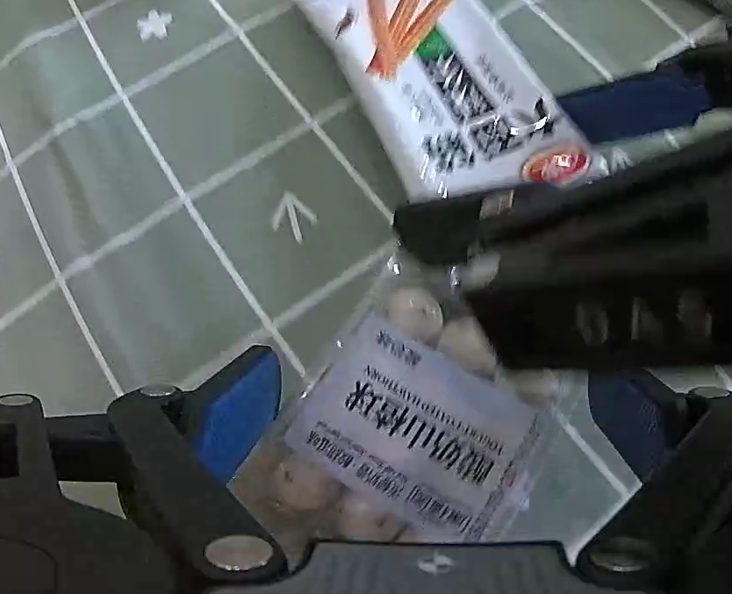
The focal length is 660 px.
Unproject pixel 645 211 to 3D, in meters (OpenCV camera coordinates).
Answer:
(0.040, -0.012, 0.088)

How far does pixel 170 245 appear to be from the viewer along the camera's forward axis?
0.632 feet

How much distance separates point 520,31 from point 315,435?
162 mm

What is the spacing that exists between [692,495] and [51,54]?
24.7cm

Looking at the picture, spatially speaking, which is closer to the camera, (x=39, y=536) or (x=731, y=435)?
(x=39, y=536)

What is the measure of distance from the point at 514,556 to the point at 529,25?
20.6 cm

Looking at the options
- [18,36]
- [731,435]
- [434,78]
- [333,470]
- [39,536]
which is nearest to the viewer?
[39,536]

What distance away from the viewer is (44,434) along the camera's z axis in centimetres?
8.7

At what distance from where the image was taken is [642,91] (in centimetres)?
16.3

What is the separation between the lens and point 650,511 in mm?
69

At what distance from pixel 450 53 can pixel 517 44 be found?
0.118ft

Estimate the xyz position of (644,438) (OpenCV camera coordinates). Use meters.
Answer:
(0.046, 0.025, 0.102)

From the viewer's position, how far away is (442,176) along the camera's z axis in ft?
0.579

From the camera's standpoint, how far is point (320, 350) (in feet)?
0.598

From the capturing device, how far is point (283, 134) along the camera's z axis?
0.205 m

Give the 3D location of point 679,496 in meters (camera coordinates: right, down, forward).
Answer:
(0.037, 0.026, 0.071)

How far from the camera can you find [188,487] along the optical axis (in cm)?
7.7

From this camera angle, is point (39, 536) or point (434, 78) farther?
point (434, 78)

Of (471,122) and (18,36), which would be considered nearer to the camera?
(471,122)

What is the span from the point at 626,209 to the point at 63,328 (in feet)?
0.529

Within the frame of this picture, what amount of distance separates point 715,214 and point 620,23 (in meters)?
0.181

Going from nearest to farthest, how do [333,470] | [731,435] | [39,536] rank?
[39,536]
[731,435]
[333,470]

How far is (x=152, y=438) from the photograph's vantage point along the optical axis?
3.49 inches
